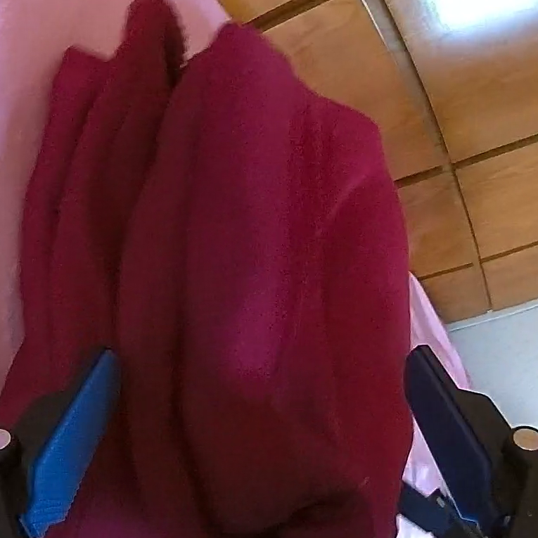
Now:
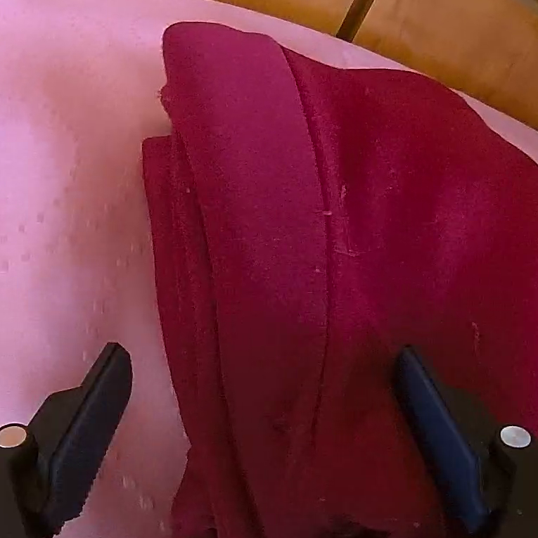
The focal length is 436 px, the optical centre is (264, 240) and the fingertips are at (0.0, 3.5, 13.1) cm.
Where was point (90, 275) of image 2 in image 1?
out of view
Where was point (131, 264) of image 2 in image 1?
[11, 152]
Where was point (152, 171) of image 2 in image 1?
[71, 81]
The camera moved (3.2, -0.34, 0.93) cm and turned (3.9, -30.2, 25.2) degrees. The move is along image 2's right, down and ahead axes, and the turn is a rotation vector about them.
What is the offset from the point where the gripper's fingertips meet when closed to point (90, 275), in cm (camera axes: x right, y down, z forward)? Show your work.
In image 1: out of view, so can't triangulate
Estimated depth ≈ 13.7 cm
Right of the camera ≈ -5.8 cm
Down from the camera ≈ 1.2 cm
Offset = (right, down, depth) − fingertips = (-5.8, 1.2, 13.7) − (0.0, 3.5, 13.1) = (-5.8, -2.3, 0.6) cm
If I closed now, would that point be between the fingertips? no
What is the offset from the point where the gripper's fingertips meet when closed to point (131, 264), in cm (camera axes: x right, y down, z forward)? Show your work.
In image 1: (11, 152)
Lens distortion: too large to triangulate
Estimated depth ≈ 14.5 cm
Right of the camera ≈ -4.6 cm
Down from the camera ≈ 0.8 cm
Offset = (right, down, depth) − fingertips = (-4.6, 0.8, 14.5) − (0.0, 3.5, 13.1) = (-4.6, -2.7, 1.4) cm
If I closed now, would that point be between the fingertips? no
